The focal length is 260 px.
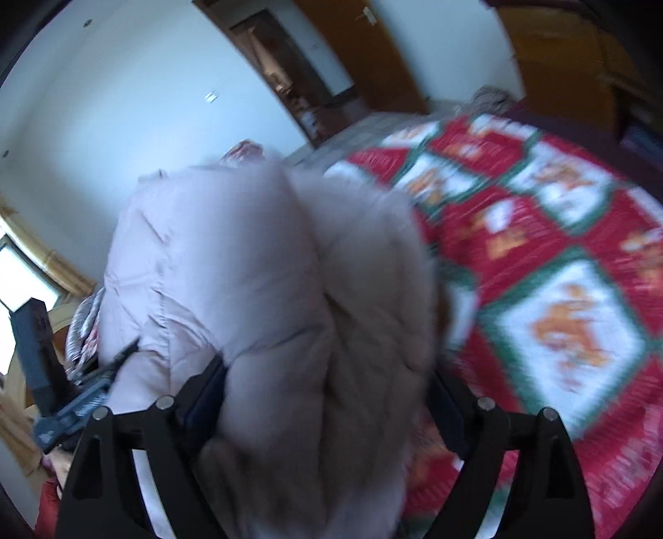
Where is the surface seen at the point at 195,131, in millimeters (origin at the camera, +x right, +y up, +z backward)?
(-1106, 1294, -1696)

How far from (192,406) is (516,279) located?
157mm

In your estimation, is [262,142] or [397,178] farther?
[262,142]

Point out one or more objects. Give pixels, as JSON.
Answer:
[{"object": "jacket", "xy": [274, 291]}]

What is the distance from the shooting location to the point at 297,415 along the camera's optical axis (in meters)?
0.073

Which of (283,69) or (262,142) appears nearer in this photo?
(262,142)

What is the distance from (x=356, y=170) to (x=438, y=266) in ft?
0.522

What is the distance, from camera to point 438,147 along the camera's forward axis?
0.202 m

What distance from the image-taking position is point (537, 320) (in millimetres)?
92

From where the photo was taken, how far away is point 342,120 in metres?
2.465

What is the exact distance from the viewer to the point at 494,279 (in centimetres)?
11.7

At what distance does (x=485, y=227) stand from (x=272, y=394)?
14.9 centimetres

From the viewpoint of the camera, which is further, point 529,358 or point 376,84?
point 376,84

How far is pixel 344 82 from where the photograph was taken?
302.2 cm

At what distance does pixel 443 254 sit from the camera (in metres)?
0.141

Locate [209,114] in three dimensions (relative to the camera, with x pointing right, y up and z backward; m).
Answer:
(-0.981, 1.431, -1.652)

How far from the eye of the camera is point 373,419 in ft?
0.260

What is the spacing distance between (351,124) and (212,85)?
4.661ft
